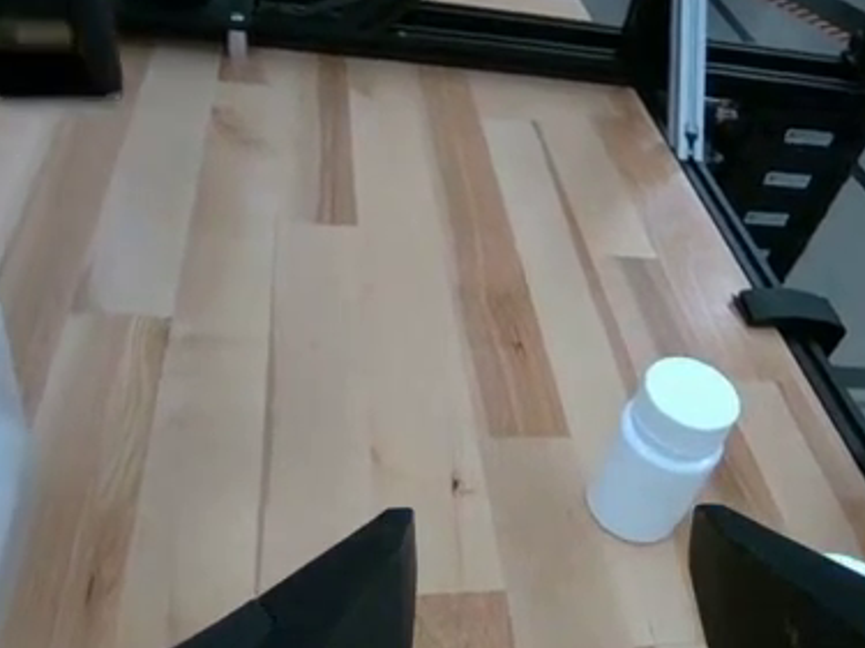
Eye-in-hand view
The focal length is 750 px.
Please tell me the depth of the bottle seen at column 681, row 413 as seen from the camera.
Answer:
0.26 meters
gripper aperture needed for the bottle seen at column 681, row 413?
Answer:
0.04 meters
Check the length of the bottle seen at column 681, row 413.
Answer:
0.08 meters
